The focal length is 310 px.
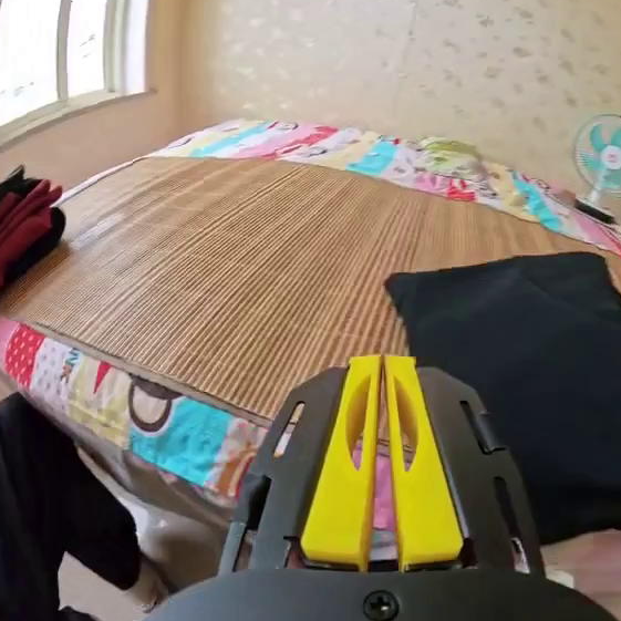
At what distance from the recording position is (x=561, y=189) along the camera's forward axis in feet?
4.987

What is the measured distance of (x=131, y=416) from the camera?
37.5 cm

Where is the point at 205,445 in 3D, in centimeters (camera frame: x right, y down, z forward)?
(-13.2, 15.4, 34.5)

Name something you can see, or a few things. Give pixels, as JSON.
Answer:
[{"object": "wall", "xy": [469, 14]}]

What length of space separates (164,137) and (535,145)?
8.599ft

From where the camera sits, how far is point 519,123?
4.890 feet

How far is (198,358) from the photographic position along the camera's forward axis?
1.430 ft

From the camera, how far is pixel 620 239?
3.400 feet

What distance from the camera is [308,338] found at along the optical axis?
480 mm

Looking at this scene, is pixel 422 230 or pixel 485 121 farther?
pixel 485 121

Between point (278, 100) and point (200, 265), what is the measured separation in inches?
78.21

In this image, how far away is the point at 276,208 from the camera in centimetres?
87.4

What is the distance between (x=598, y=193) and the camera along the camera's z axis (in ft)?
4.108

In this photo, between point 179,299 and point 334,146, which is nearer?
point 179,299

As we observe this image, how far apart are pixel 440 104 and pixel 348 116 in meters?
0.603

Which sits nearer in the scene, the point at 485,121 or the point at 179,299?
the point at 179,299

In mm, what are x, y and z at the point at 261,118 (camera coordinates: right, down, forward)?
(-418, -1425, 2151)

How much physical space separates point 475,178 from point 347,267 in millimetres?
1177
